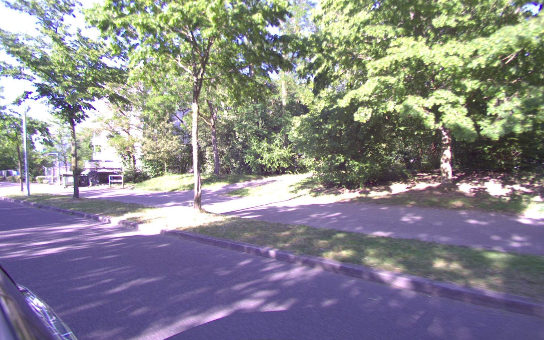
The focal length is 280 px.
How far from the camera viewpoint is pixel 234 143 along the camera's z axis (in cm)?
2390

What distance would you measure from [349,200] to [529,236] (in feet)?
19.1

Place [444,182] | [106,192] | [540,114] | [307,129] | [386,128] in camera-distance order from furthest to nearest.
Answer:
[106,192] > [307,129] > [386,128] > [444,182] > [540,114]

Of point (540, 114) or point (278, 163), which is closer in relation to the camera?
point (540, 114)

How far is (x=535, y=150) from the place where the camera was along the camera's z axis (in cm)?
1268

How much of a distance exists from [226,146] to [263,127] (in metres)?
4.85

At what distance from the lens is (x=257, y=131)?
80.8 feet

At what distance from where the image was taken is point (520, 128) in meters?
5.90

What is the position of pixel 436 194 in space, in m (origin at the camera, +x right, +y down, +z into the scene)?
(6.11, 0.88, 10.21)

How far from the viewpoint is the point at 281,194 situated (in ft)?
45.9

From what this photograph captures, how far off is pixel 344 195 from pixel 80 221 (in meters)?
10.0

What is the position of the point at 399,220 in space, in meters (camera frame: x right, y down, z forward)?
(3.40, 1.27, 7.27)

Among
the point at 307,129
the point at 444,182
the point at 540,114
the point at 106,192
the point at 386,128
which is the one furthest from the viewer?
the point at 106,192

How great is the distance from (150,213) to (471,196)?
1086 cm

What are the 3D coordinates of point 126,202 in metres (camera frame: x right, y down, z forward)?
(-6.97, 1.59, 13.95)

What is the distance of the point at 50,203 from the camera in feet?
46.2

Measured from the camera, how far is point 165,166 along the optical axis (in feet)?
79.0

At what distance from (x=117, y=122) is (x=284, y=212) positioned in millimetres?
24153

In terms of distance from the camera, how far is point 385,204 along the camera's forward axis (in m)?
9.86

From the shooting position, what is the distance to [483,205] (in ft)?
27.5

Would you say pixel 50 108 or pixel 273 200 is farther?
pixel 50 108

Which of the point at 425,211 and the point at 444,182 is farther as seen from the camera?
the point at 444,182

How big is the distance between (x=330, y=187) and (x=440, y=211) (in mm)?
6548
